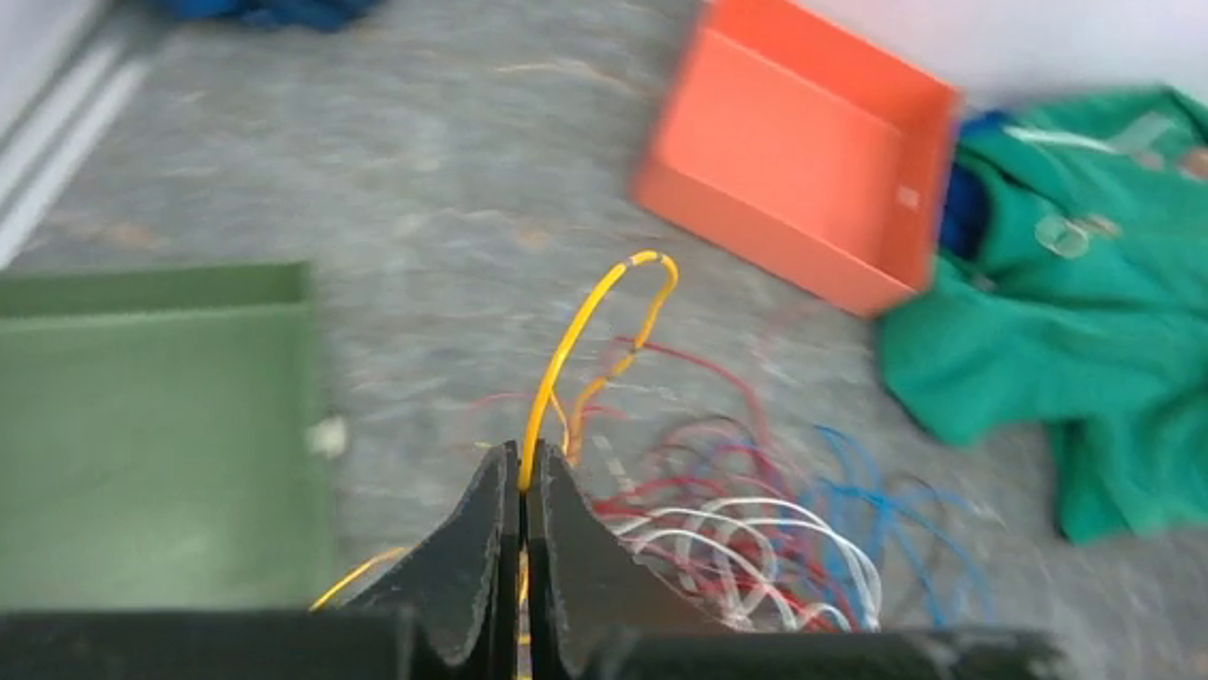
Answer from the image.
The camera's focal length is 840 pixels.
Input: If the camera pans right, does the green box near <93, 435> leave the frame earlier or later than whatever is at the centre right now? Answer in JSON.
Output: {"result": "earlier"}
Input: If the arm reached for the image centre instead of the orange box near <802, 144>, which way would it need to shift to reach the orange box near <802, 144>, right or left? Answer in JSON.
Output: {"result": "right"}
